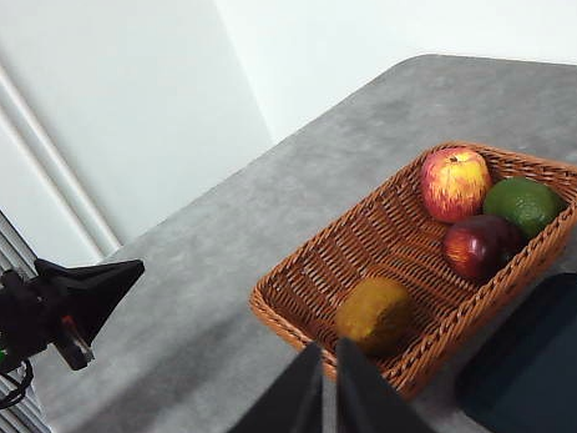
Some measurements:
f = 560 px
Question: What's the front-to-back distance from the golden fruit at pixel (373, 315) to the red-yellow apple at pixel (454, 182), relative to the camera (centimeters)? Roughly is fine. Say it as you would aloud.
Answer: seven centimetres

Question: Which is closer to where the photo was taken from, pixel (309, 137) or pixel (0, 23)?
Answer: pixel (309, 137)

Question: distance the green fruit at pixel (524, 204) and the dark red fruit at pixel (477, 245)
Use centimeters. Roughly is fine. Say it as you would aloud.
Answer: six centimetres

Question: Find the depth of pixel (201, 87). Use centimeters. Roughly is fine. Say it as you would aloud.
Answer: one hundred forty-eight centimetres

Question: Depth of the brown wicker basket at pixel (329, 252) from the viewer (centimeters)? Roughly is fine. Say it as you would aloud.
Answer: fifty-five centimetres

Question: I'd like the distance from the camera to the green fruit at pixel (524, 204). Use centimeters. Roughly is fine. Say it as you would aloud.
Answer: forty-eight centimetres

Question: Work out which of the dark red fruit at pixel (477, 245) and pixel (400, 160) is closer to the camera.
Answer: the dark red fruit at pixel (477, 245)

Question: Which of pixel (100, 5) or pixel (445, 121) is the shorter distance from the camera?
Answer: pixel (445, 121)

